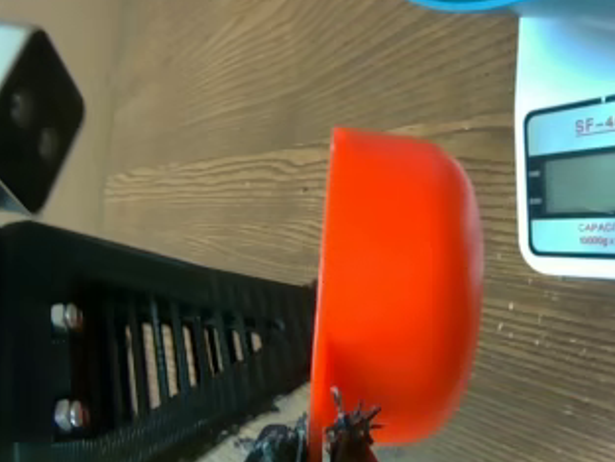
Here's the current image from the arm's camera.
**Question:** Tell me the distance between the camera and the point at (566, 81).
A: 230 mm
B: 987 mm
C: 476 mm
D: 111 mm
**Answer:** A

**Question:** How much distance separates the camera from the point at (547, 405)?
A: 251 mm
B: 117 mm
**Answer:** A

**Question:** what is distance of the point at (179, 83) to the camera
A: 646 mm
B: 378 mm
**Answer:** A

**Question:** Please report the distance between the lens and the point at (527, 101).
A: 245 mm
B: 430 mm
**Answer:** A

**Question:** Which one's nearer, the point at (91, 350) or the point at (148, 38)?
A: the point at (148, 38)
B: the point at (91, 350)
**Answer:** B

